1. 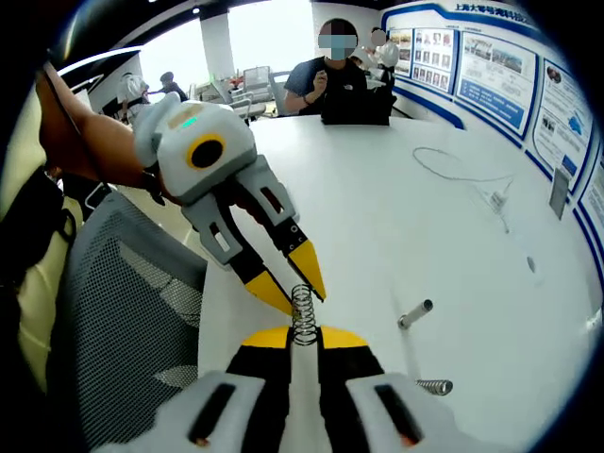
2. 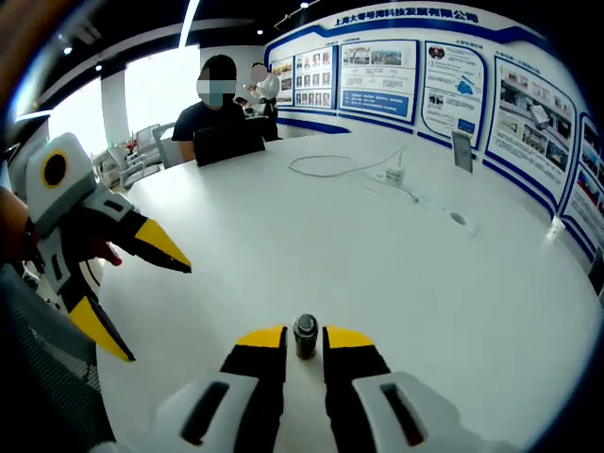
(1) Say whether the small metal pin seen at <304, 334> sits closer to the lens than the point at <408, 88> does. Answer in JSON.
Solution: {"result": true}
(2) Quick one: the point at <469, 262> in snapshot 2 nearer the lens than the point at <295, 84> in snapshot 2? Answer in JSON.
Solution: {"result": true}
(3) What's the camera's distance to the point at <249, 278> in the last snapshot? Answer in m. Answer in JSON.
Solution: {"result_m": 0.202}
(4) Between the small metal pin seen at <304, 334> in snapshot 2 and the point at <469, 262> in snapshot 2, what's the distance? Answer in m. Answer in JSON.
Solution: {"result_m": 0.266}
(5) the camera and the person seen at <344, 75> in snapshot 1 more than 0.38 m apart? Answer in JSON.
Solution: {"result": true}
